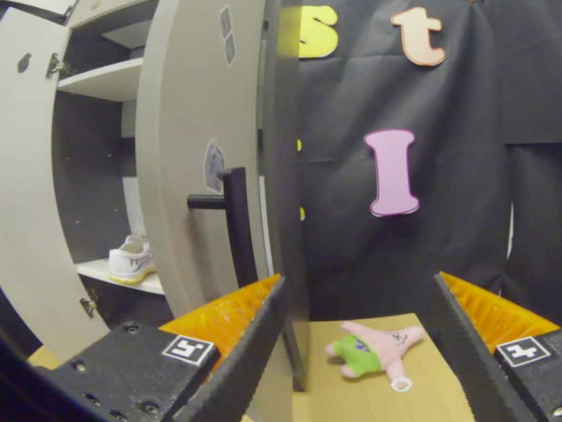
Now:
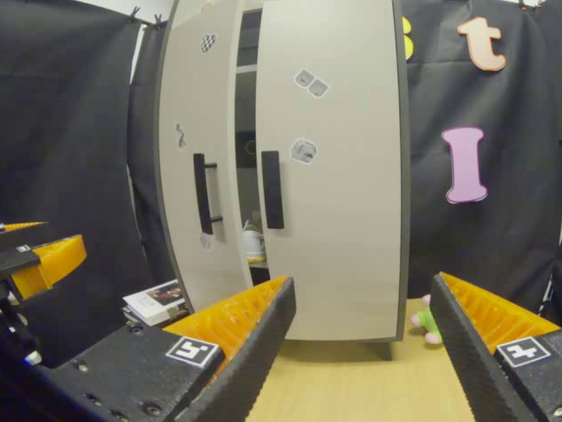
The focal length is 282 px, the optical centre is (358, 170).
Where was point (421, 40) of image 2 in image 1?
[349, 32]
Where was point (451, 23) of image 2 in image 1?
[385, 14]
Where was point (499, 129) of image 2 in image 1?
[434, 132]
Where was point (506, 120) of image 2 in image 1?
[443, 121]
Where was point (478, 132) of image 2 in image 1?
[408, 135]
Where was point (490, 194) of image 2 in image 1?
[423, 205]
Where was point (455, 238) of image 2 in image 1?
[381, 254]
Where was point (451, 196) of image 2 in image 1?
[376, 208]
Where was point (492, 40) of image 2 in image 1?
[431, 32]
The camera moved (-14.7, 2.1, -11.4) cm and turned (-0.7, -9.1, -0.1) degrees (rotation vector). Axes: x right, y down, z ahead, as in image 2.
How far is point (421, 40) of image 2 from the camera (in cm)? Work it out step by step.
Match in image 1: (349, 32)
Lens distortion: too large to triangulate
Depth by eye ≈ 101.9 cm
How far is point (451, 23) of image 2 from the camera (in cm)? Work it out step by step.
Match in image 1: (385, 14)
Lens distortion: too large to triangulate
Depth by eye ≈ 99.4 cm
